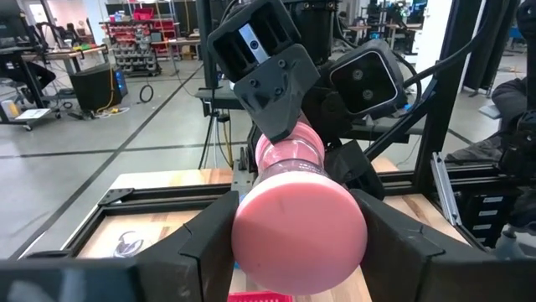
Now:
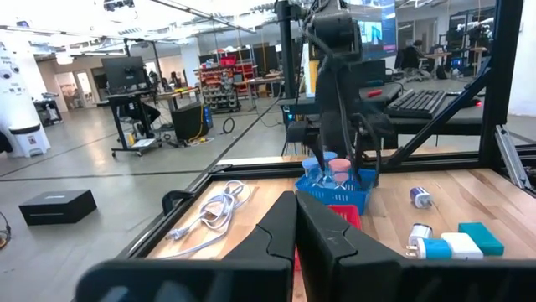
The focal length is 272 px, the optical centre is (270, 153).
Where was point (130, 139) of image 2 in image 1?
[12, 109]
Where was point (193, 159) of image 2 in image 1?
[104, 135]
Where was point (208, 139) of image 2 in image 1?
[121, 110]
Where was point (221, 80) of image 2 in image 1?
[136, 38]
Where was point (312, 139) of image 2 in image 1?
moved
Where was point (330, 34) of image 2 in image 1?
moved
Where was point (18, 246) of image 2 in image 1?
out of view
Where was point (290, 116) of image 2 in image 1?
[210, 109]
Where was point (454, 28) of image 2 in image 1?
[374, 2]
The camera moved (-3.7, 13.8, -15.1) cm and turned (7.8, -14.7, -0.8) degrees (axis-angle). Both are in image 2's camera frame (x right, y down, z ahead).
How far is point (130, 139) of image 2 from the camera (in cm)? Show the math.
In image 1: (12, 109)
Lens distortion: small
Without the rotation = (12, 109) rotated by (-7.8, 14.7, 0.8) degrees = (123, 148)
Disparity in y = 148 - 139 = 9 px, too small to triangulate
Depth ~ 428.1 cm
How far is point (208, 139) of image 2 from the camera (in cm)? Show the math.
In image 1: (121, 110)
Lens distortion: small
Without the rotation = (121, 110) rotated by (-7.8, 14.7, 0.8) degrees = (204, 148)
Disparity in y = 148 - 139 = 9 px, too small to triangulate
Depth ~ 448.5 cm
